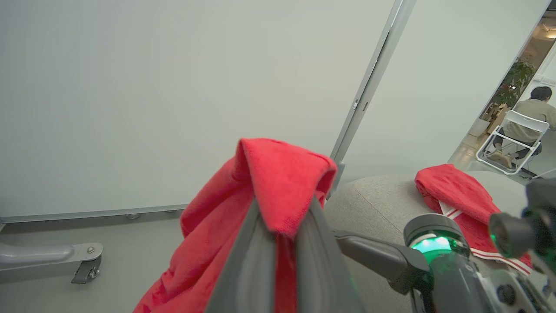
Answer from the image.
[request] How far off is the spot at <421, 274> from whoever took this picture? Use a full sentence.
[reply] In camera coordinates, the spot at <421, 274> has a depth of 121 mm.
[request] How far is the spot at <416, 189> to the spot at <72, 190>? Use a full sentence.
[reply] The vector from the spot at <416, 189> to the spot at <72, 190> has a length of 865 mm.
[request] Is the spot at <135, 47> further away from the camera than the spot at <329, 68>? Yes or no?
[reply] no
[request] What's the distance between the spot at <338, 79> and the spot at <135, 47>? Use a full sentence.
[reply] A straight line from the spot at <338, 79> to the spot at <135, 47> would be 537 mm long.
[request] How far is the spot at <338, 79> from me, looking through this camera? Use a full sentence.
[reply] The z-distance from the camera to the spot at <338, 79> is 668 mm.
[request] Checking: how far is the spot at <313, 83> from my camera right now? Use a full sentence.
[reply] By my estimate, the spot at <313, 83> is 635 mm from the camera.
